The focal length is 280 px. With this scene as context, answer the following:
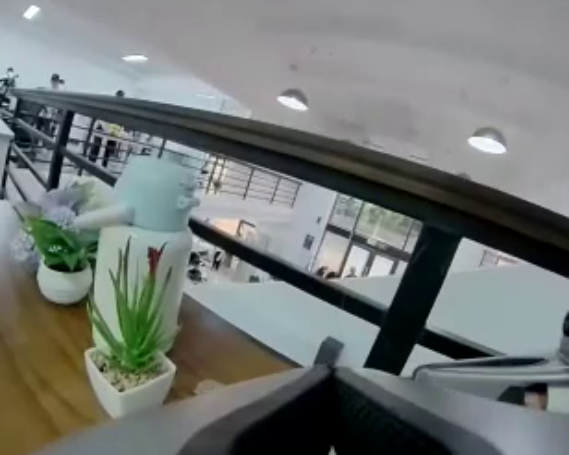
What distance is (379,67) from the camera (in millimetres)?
3613

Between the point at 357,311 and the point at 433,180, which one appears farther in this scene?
the point at 357,311

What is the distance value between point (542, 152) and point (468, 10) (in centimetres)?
246.4

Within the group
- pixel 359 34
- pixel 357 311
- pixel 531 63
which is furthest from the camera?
pixel 359 34

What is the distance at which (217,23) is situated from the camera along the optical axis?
3.705m

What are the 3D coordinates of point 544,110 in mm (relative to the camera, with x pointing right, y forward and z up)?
(3280, 2569, 1601)

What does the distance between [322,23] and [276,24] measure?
0.778 m

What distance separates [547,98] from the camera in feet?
7.900

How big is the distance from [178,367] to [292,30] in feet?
15.185

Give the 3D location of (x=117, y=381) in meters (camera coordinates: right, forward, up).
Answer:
(-0.115, 0.165, -0.101)

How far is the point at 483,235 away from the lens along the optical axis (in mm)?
309

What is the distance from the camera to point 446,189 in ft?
1.075

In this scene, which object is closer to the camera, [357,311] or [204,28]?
[357,311]

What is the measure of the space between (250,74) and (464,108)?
356.9 centimetres

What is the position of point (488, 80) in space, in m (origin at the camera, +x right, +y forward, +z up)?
(2.507, 2.768, 1.927)

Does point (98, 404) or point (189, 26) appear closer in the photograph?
point (98, 404)

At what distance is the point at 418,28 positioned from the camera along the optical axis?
271.8cm

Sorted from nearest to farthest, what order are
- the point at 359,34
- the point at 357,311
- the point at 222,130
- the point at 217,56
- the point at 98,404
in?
1. the point at 98,404
2. the point at 357,311
3. the point at 222,130
4. the point at 359,34
5. the point at 217,56

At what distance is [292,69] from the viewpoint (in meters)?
4.589

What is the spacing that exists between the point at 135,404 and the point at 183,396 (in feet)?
0.188

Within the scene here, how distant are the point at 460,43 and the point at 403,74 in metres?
1.000

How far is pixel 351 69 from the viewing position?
390.8 centimetres

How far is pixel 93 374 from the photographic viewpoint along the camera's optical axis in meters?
0.171
